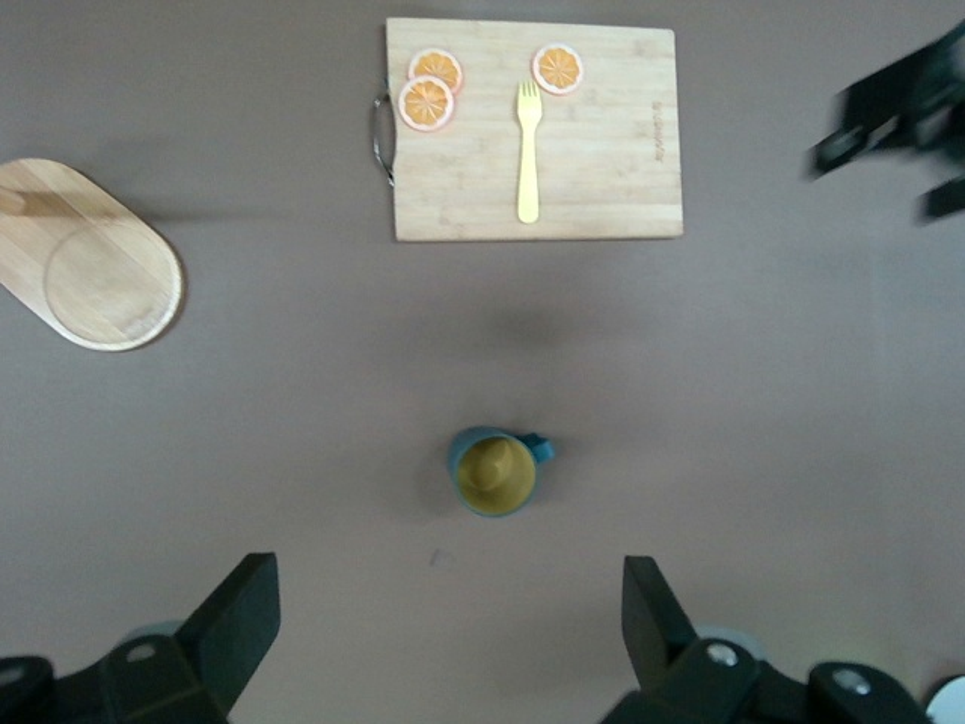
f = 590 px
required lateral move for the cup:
right
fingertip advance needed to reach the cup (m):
0.443
